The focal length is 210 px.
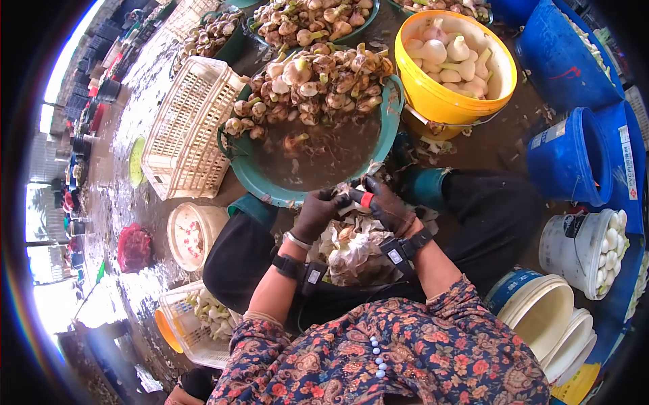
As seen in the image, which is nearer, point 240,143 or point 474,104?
point 474,104

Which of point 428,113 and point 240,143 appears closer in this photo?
point 428,113

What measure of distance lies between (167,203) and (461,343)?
1440mm

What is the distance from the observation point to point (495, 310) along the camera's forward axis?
401 mm

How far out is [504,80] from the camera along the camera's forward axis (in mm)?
337

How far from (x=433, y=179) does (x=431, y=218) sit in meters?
0.228

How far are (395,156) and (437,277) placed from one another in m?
0.436

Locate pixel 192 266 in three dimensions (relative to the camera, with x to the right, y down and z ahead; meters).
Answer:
(-0.587, 0.241, 0.643)

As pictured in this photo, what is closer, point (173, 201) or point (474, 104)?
point (474, 104)

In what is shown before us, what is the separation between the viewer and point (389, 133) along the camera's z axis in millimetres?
532

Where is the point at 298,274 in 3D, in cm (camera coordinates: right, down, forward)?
(-7.9, 12.8, 36.0)

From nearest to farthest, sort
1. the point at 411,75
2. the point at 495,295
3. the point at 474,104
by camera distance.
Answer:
the point at 474,104, the point at 411,75, the point at 495,295

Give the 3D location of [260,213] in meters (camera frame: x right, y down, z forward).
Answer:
(-0.228, 0.023, 0.552)

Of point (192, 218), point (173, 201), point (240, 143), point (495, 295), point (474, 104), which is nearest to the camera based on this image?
point (474, 104)

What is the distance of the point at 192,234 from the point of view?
748 millimetres

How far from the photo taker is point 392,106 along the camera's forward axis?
529 mm

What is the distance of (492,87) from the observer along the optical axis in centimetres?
40.1

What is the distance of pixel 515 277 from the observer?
424 millimetres

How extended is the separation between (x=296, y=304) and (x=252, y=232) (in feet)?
0.697

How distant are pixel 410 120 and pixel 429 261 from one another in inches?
20.62

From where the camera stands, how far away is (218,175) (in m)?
0.771

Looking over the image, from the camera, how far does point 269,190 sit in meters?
0.603

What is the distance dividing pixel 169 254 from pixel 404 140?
1.410m
